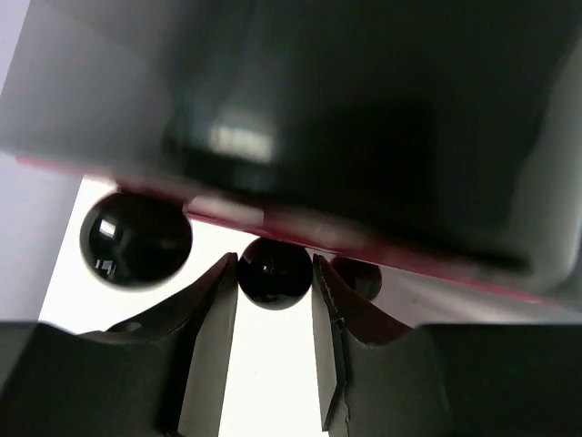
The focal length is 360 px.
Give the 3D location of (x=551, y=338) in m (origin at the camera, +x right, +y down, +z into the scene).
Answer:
(0.025, 0.011, 0.033)

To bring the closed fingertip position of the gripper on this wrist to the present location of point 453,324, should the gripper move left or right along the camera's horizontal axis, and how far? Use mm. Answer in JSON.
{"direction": "right", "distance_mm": 22}

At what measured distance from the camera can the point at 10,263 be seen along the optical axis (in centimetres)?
64.0

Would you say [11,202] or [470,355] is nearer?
[470,355]

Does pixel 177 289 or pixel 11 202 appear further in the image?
pixel 11 202

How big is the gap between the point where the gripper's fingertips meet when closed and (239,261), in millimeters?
17

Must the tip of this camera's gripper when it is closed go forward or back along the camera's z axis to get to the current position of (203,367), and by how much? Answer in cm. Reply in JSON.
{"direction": "back", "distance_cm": 6.3}

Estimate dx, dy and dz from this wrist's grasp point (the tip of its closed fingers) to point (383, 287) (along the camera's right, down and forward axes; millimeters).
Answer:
(61, 21, 64)

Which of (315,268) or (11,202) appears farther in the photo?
(11,202)

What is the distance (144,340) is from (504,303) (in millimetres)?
165

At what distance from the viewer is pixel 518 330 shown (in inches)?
1.34

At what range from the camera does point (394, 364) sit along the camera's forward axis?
0.145 ft

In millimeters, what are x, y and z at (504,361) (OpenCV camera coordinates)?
(19, 12, 32)

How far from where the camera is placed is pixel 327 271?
0.123 metres

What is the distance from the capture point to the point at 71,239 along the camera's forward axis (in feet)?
2.035

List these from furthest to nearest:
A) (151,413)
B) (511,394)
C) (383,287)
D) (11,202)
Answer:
1. (11,202)
2. (383,287)
3. (151,413)
4. (511,394)

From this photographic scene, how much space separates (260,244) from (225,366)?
0.145ft

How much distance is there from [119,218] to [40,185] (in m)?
0.699

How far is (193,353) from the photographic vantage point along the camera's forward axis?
0.078 metres

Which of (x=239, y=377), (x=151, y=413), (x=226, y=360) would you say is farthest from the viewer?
(x=239, y=377)

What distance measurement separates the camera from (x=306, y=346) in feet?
0.789

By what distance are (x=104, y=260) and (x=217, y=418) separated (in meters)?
0.058

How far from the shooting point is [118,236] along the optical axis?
88 millimetres

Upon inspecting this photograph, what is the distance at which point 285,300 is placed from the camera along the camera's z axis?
0.440 ft

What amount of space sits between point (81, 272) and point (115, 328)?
22.17 inches

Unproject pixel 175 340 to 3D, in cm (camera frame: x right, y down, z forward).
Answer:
(-2.2, 2.2, 6.7)
